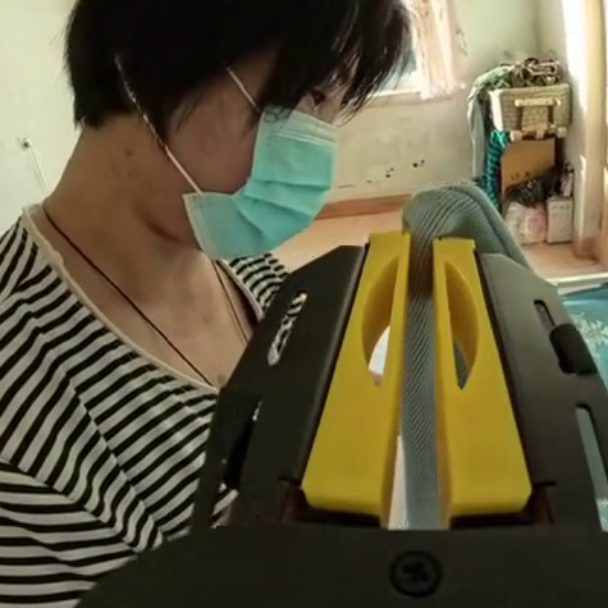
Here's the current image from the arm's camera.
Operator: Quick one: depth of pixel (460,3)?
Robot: roughly 3.05 m
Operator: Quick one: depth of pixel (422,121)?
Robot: roughly 3.88 m
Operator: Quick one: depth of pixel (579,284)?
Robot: roughly 1.74 m
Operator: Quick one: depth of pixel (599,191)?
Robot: roughly 2.56 m
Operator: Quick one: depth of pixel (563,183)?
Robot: roughly 2.98 m
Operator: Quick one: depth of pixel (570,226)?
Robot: roughly 3.02 m
